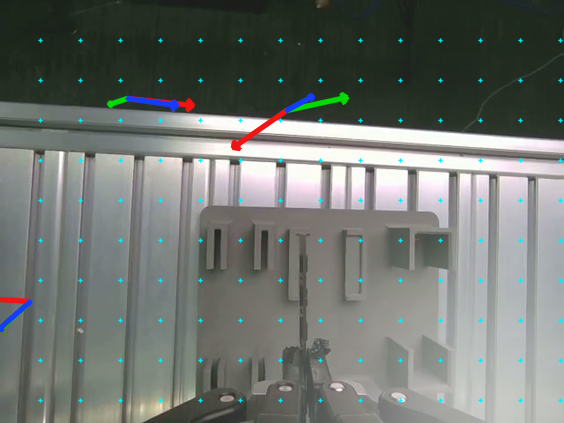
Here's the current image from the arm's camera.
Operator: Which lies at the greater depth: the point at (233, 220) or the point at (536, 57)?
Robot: Probably the point at (536, 57).
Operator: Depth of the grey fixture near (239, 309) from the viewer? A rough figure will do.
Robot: It's 29 centimetres away.
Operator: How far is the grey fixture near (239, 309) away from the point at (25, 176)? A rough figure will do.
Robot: Roughly 20 centimetres in a straight line.
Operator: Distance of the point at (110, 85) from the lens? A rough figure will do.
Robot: 108 centimetres.
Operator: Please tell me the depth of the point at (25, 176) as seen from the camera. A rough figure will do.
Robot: Somewhere near 28 centimetres.
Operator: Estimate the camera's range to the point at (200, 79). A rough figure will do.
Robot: Around 111 centimetres.
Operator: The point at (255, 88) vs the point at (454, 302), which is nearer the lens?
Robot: Pretty sure it's the point at (454, 302).
